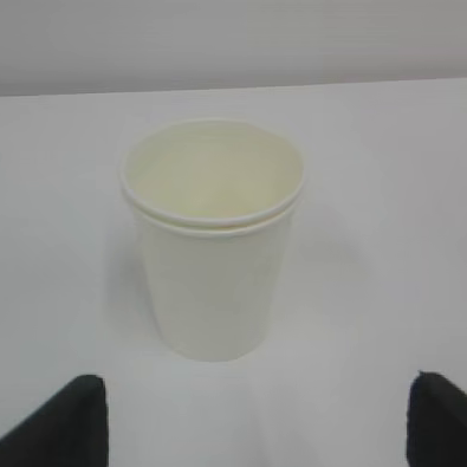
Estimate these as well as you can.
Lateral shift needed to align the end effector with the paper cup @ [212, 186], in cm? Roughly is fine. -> 2 cm to the left, roughly.
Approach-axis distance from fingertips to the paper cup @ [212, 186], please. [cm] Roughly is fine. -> Close to 16 cm.
